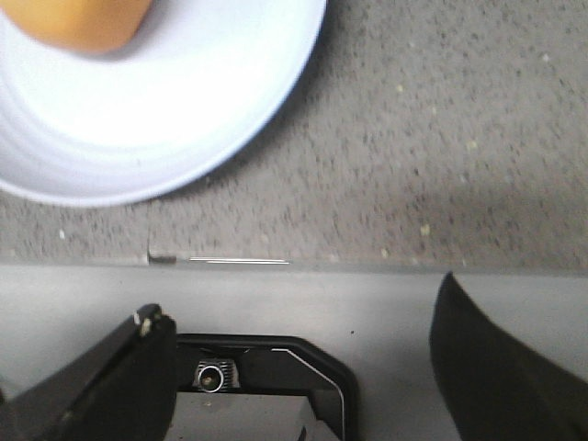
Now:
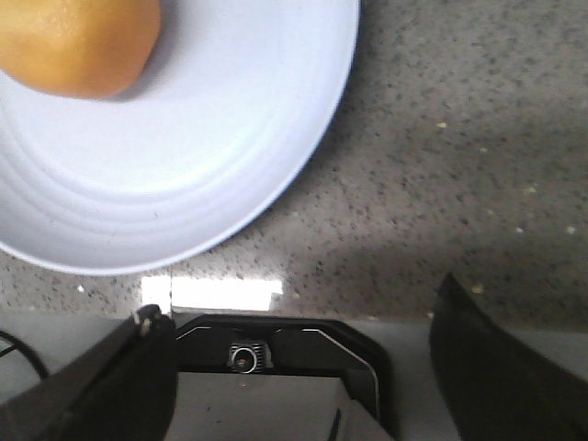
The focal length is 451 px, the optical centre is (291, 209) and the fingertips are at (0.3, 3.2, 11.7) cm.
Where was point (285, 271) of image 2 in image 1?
[256, 216]
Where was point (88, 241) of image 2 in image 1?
[73, 182]
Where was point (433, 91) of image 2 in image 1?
[392, 61]
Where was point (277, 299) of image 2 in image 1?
[247, 241]
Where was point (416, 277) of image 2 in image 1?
[373, 221]
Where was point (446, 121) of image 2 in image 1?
[403, 86]
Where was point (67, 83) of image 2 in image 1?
[66, 29]
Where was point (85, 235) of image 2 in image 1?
[70, 179]
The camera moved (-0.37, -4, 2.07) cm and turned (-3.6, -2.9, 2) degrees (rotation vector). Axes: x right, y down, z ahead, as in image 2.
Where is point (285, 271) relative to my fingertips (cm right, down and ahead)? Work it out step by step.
Match in image 1: (256, 216)
Lens distortion: small
With the camera's turn undone = (256, 216) rotated by (3.6, 2.9, -2) degrees = (279, 188)
Shift in y = 188 − 271 = -83 px
Pixels from centre = 188 − 209 = -21 px
Depth = (focal length × move down − pixels from centre × move ahead) ÷ shift = (451 × (-4) − (-21) × 2.07) ÷ (-83) = (-1804 − (-43.47)) ÷ (-83) = -1760.53 ÷ (-83) = 21.2 cm
Right of the camera = (x − centre x) × depth ÷ focal length = (285 − 291) × 21.2 ÷ 451 = -0.3 cm
Down from the camera = (y − centre y) × depth ÷ focal length = (271 − 209) × 21.2 ÷ 451 = 2.9 cm
From the fingertips = (right, down, depth) − fingertips = (-0.3, 2.9, 21.2) − (0.3, 3.2, 11.7) = (-0.6, -0.3, 9.5) cm
Would closing now pinch that exact spot? no
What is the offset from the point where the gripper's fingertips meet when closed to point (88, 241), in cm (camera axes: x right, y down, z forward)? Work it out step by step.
Match in image 1: (73, 182)
Lens distortion: small
With the camera's turn undone = (73, 182) rotated by (3.6, 2.9, -2) degrees = (98, 161)
Shift in y = 161 − 241 = -80 px
Pixels from centre = 161 − 209 = -48 px
Depth = (focal length × move down − pixels from centre × move ahead) ÷ shift = (451 × (-4) − (-48) × 2.07) ÷ (-80) = (-1804 − (-99.36)) ÷ (-80) = -1704.64 ÷ (-80) = 21.3 cm
Right of the camera = (x − centre x) × depth ÷ focal length = (88 − 291) × 21.3 ÷ 451 = -9.6 cm
Down from the camera = (y − centre y) × depth ÷ focal length = (241 − 209) × 21.3 ÷ 451 = 1.5 cm
From the fingertips = (right, down, depth) − fingertips = (-9.6, 1.5, 21.3) − (0.3, 3.2, 11.7) = (-9.9, -1.7, 9.6) cm
Would closing now pinch that exact spot? no
